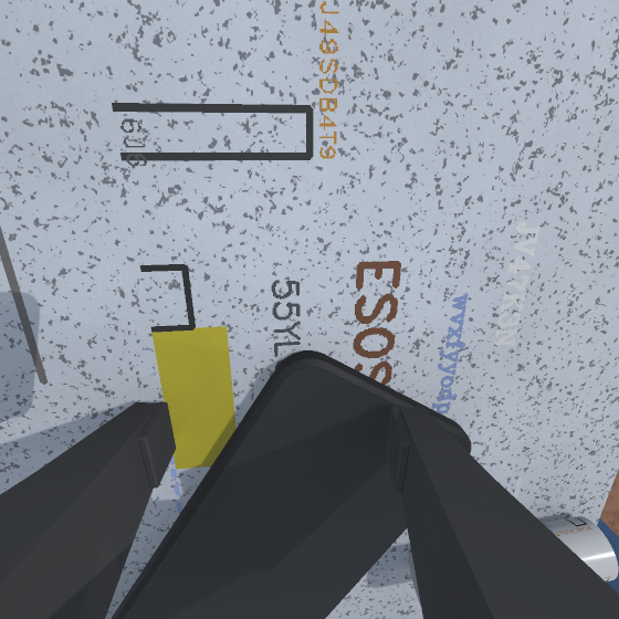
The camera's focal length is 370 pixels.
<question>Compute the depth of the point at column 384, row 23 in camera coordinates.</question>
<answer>3 inches from the camera.</answer>
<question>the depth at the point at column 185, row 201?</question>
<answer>4 inches from the camera.</answer>
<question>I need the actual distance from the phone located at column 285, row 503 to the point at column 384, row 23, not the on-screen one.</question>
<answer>roughly 5 inches</answer>
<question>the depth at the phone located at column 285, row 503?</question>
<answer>It's 5 inches away.</answer>
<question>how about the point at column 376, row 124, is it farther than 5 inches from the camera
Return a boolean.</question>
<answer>False</answer>
